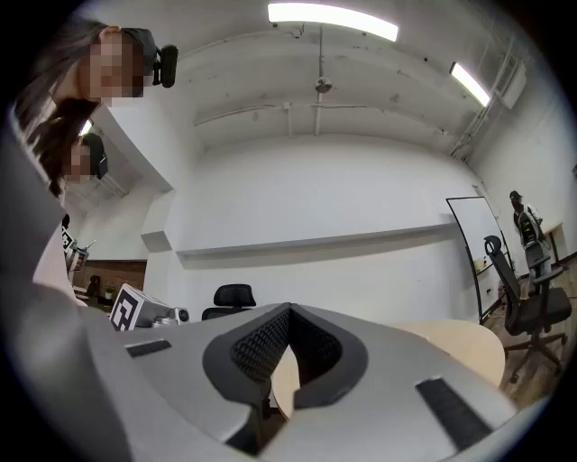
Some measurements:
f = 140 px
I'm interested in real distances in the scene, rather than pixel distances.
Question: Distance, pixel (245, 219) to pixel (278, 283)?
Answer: about 23.9 in

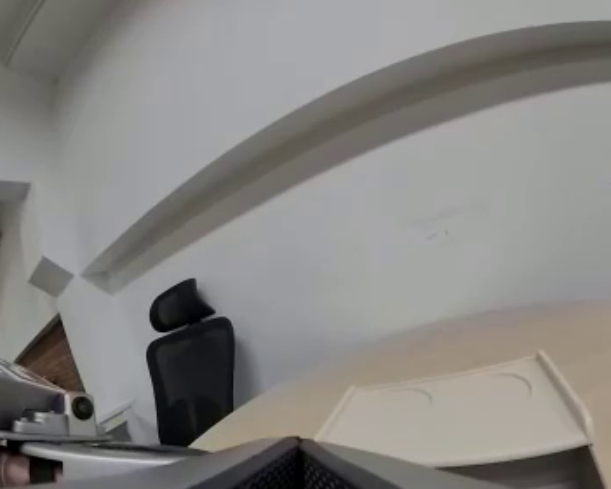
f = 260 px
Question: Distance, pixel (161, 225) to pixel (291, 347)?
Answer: about 30.9 in

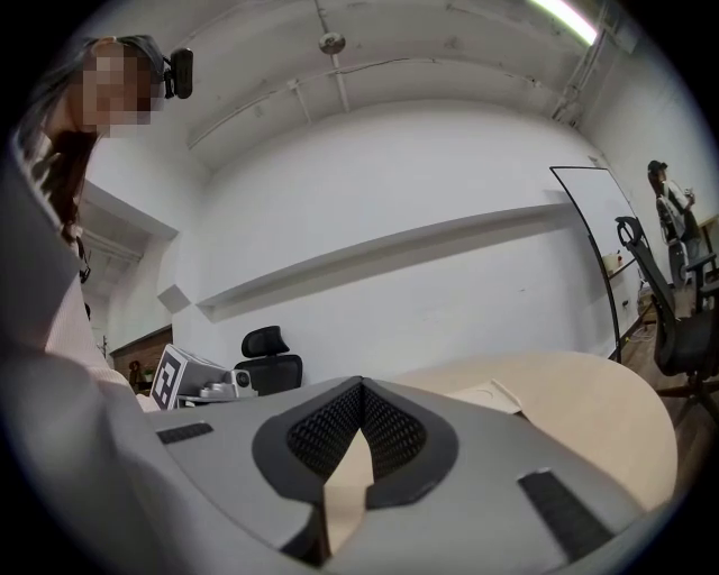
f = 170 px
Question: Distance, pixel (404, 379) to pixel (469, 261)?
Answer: about 30.9 in

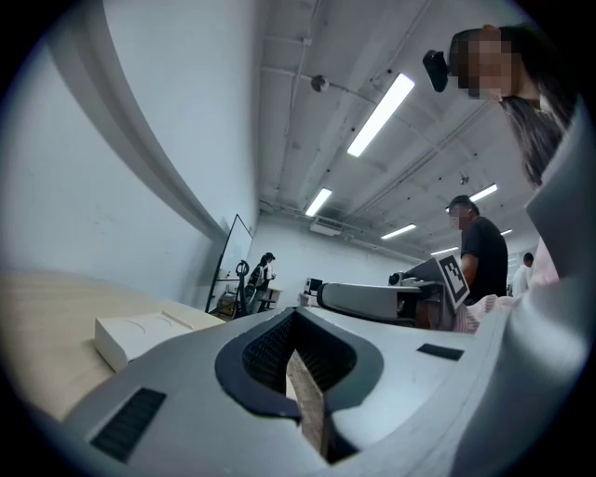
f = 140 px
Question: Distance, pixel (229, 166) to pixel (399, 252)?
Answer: about 255.1 in

